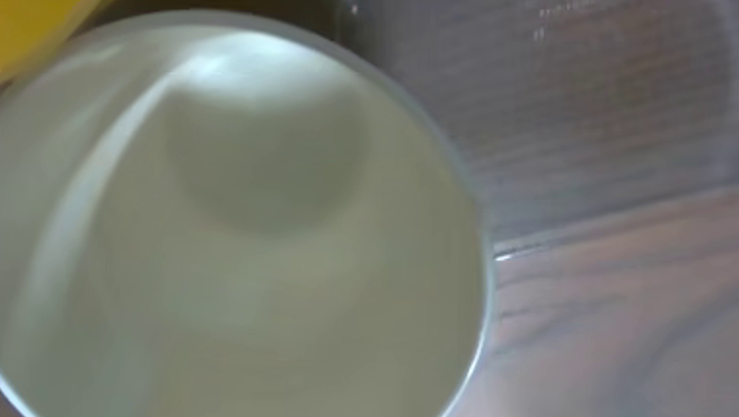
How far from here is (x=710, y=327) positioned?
203 millimetres

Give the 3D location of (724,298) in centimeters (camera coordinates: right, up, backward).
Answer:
(10.7, -2.7, -19.9)

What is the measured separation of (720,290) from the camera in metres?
0.198

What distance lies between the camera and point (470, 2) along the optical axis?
0.523 feet

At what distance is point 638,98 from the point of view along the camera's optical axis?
0.566ft

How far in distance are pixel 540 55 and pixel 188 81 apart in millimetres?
88

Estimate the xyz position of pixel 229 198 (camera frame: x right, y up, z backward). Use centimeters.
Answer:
(-3.7, 0.3, -16.6)

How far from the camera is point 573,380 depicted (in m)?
0.207

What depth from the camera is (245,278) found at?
167 millimetres

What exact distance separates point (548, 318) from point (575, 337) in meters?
0.012

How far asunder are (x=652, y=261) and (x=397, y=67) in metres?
0.096

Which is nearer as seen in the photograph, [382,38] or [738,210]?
[382,38]

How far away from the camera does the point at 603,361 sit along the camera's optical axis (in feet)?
0.672

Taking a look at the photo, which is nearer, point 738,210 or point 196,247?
point 196,247

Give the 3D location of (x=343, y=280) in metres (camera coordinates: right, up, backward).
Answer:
(-0.007, -0.019, -0.166)

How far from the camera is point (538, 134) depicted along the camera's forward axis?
174mm

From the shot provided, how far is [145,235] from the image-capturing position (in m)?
0.155

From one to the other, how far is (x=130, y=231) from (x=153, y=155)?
2.0 cm

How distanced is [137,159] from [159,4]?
38mm

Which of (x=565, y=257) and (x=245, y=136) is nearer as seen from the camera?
(x=245, y=136)
